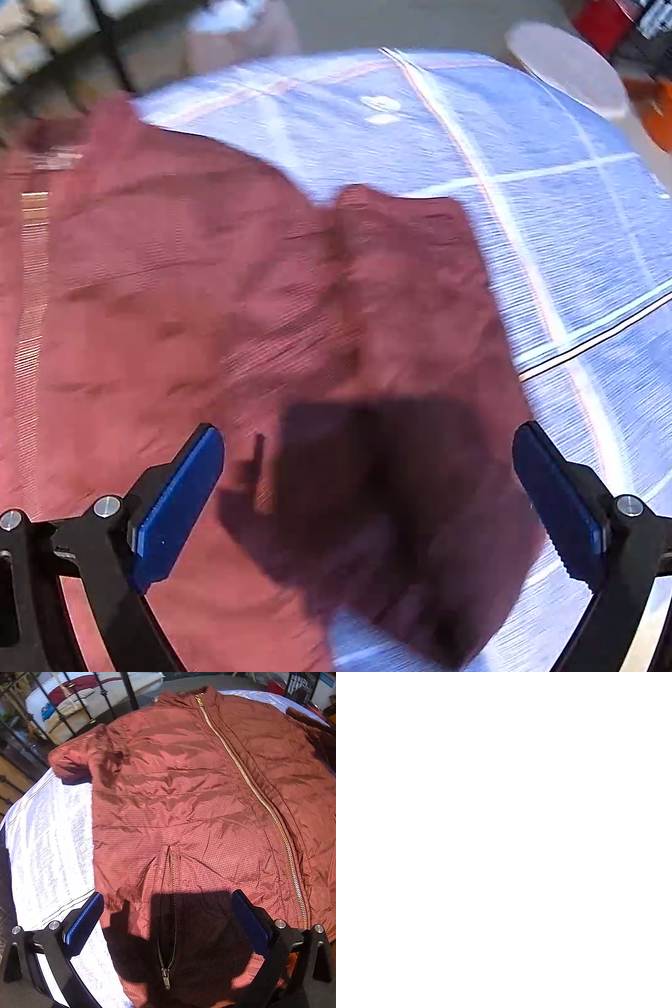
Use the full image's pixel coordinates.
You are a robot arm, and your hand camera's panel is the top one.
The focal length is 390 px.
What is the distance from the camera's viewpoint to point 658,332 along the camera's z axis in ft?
0.82

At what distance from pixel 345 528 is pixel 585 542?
16.2 cm

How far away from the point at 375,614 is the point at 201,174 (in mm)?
316

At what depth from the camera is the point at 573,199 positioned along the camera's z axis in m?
0.26

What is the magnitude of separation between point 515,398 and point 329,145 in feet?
0.73

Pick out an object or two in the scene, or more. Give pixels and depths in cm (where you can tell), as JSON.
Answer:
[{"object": "checked cloth", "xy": [589, 224], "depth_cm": 25.5}, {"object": "jacket", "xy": [116, 319]}]

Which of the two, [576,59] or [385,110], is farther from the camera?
[576,59]

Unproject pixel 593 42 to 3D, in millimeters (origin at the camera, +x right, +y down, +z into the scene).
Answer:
(1178, -1383, 1108)

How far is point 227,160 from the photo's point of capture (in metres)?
0.25

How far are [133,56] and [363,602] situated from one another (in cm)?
142.9

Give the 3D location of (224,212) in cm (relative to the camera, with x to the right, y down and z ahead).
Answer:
(-7.6, -8.3, 24.5)

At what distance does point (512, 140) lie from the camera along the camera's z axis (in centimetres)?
26.6

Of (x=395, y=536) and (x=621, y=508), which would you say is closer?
(x=621, y=508)

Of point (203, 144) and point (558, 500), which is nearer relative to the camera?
point (558, 500)

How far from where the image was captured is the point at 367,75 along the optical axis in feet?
0.92

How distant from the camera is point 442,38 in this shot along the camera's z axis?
1.00 meters

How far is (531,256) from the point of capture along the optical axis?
0.25 metres

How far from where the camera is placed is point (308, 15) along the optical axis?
0.99 metres
